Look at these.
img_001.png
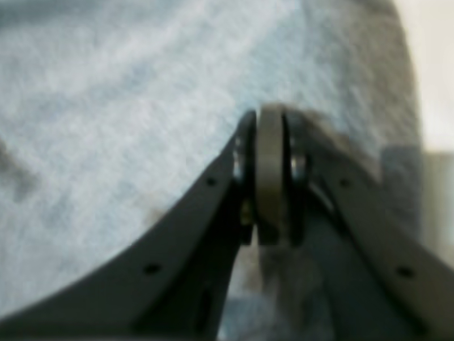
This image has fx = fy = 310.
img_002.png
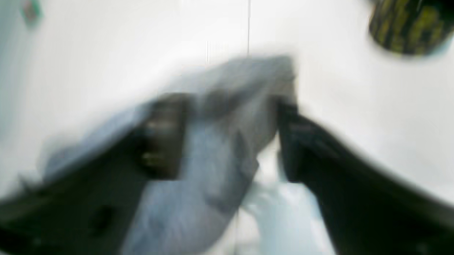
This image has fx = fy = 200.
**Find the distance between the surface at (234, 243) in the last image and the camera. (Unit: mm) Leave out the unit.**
268

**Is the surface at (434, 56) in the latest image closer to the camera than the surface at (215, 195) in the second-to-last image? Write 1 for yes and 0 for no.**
0

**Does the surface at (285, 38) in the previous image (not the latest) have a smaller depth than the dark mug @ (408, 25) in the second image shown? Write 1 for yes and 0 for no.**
1

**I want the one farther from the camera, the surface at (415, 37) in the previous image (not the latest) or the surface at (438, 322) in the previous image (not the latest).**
surface at (415, 37) in the previous image (not the latest)

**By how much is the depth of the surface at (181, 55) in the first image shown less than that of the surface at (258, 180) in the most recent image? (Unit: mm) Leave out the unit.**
125

